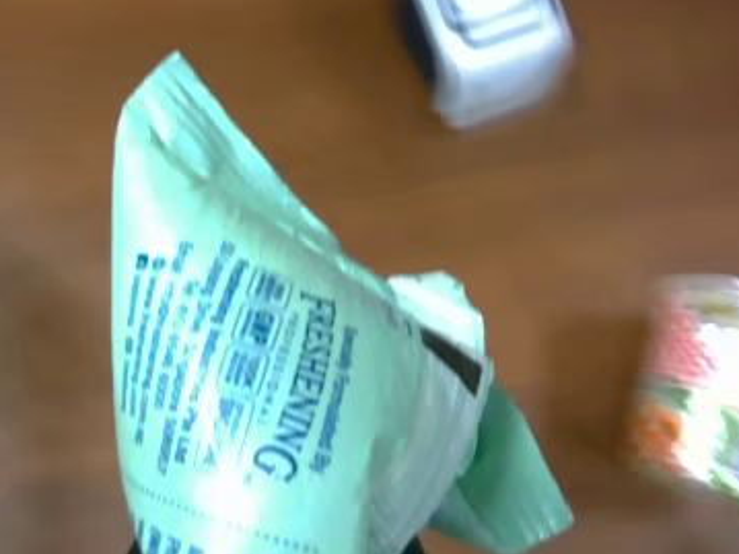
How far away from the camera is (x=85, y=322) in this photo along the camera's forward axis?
16.28 inches

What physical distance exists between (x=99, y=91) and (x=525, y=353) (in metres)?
0.351

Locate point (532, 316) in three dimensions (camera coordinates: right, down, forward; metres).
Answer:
(0.105, 0.026, 0.459)

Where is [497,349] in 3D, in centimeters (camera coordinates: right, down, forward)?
(8.1, 4.7, 44.9)

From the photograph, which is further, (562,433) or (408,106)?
(408,106)

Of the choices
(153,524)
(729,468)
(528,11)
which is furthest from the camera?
(528,11)

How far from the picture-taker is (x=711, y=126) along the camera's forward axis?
529 millimetres

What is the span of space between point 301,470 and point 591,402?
16.17 inches

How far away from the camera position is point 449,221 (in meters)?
0.474

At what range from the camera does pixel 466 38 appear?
0.444m

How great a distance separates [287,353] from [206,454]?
0.013m

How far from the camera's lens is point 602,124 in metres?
0.518

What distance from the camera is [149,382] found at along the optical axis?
7.0cm

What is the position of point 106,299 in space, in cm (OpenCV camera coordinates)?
(-17.4, 1.5, 42.1)

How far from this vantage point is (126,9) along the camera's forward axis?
0.496 meters

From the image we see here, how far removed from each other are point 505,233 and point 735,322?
0.485 feet

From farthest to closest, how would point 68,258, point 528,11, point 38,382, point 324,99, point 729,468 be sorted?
point 324,99
point 528,11
point 68,258
point 38,382
point 729,468

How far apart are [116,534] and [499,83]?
0.447m

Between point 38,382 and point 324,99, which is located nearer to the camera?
point 38,382

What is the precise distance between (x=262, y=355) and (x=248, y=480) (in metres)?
0.013

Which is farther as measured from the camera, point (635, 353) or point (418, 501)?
point (635, 353)

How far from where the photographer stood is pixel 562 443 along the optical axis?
435mm

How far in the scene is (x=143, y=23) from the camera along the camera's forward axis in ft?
1.619
